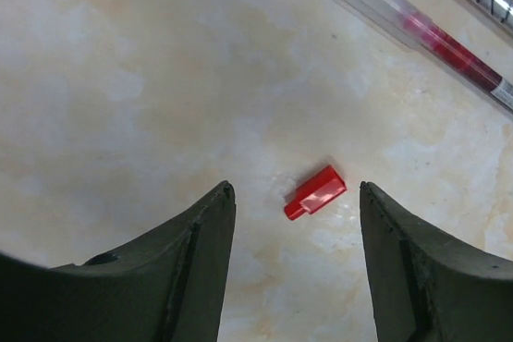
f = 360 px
is the small red pen cap @ (325, 187) left of my fingertips?
A: No
B: Yes
Answer: A
Will moving the gripper forward by 0.8 cm undershoot the small red pen cap @ (325, 187) at the fingertips?
A: No
B: Yes
Answer: B
